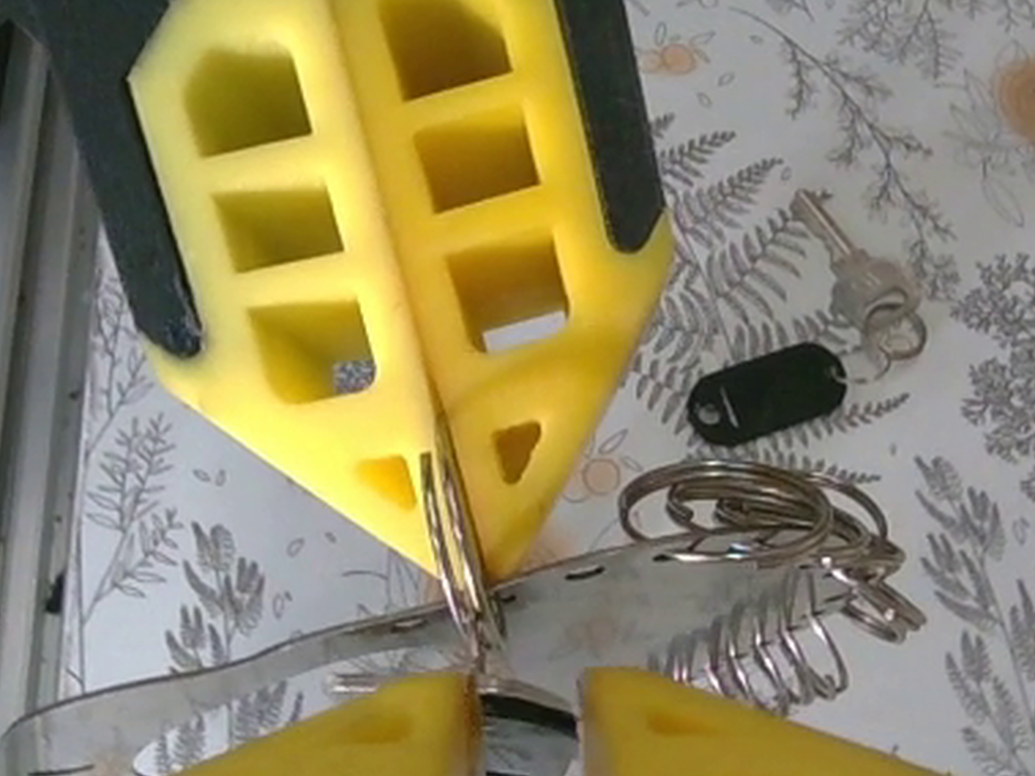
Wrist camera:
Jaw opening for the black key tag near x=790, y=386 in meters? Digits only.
0.02

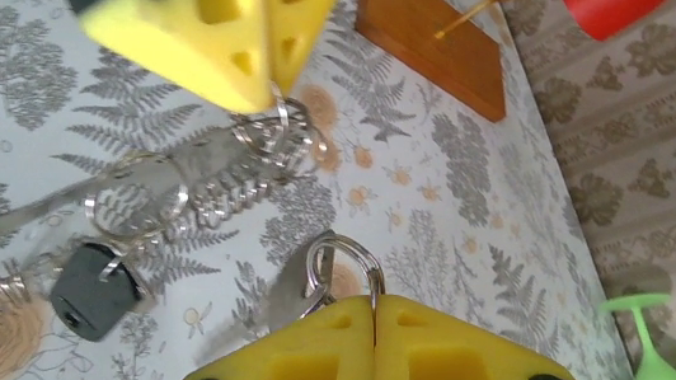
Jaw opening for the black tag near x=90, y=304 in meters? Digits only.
0.04

